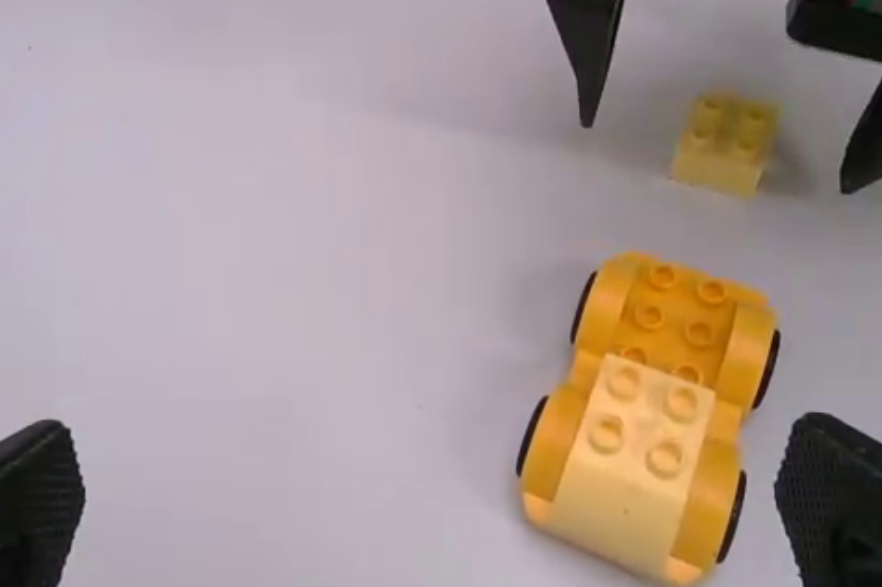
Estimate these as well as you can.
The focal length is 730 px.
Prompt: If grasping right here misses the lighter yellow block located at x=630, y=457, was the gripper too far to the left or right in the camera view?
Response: left

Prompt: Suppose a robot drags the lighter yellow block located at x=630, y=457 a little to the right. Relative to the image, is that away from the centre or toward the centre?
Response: away from the centre

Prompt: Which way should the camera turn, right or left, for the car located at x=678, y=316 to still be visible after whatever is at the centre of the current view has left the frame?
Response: right

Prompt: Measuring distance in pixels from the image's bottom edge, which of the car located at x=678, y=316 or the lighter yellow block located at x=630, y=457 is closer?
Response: the lighter yellow block

